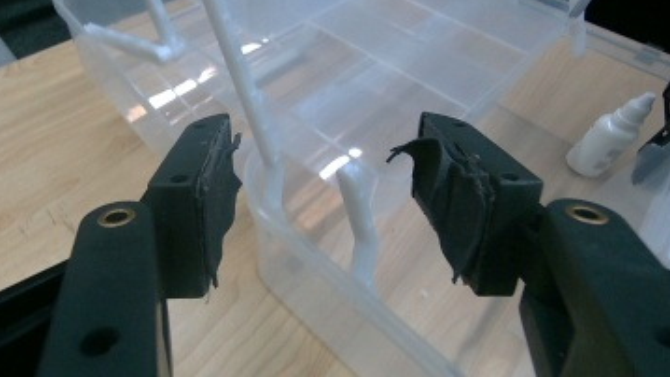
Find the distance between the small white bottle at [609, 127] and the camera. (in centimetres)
Along the camera's viewing axis, the small white bottle at [609, 127] is 32.5 centimetres out.
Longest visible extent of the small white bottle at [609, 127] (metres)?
In the real world, the longest dimension of the small white bottle at [609, 127] is about 0.086 metres.
